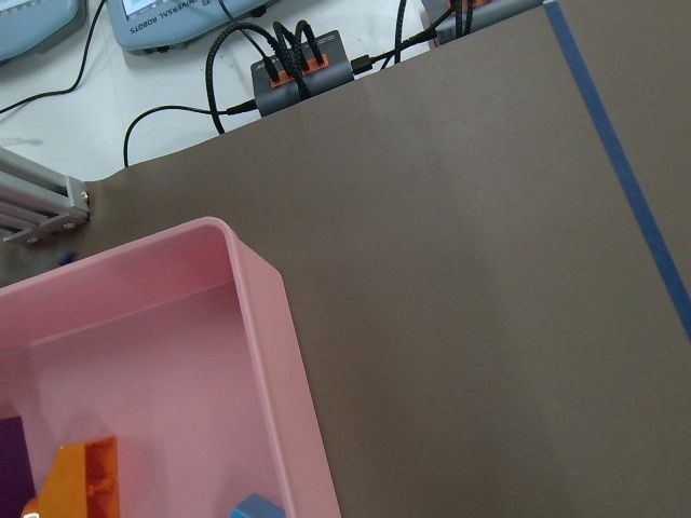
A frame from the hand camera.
Q: For my depth test, please say which of the surface at (443, 495) and the surface at (226, 66) is the farther object.
A: the surface at (443, 495) B: the surface at (226, 66)
A: B: the surface at (226, 66)
Q: Guess how far the surface at (303, 39) is from the lens.
A: 50.2 centimeters B: 23.4 centimeters
A: A: 50.2 centimeters
Q: How much more depth does the surface at (3, 68) have than the surface at (40, 311)?
A: 26.5 centimeters B: 47.4 centimeters
A: A: 26.5 centimeters
Q: please estimate depth for the surface at (496, 270)
A: 19.1 centimeters B: 32.6 centimeters
A: B: 32.6 centimeters
Q: Need depth of the surface at (191, 405) from the camera.
A: 20.5 centimeters B: 35.0 centimeters
A: B: 35.0 centimeters
Q: The surface at (3, 68) is how far from the surface at (496, 270)?
A: 29.8 centimeters B: 124.4 centimeters C: 60.9 centimeters
A: C: 60.9 centimeters
